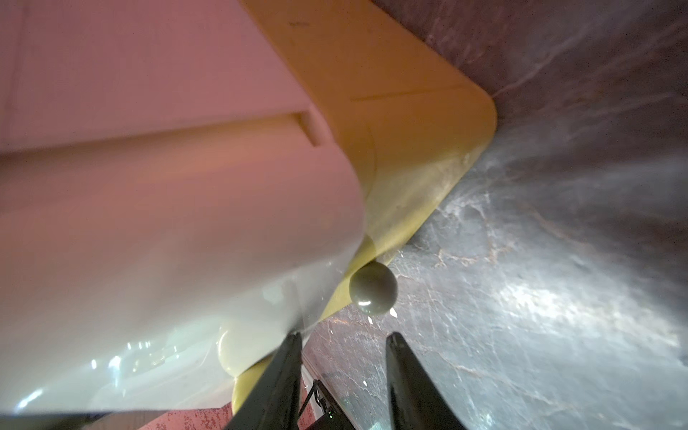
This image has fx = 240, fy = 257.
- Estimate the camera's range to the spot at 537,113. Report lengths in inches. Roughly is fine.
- ~3 in
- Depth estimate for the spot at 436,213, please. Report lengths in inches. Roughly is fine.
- ~5 in
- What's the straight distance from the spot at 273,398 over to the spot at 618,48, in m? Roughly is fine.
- ~0.13 m
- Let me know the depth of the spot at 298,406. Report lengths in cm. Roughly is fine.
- ~9 cm
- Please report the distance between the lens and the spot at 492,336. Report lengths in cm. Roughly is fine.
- ~12 cm
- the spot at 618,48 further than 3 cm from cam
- yes
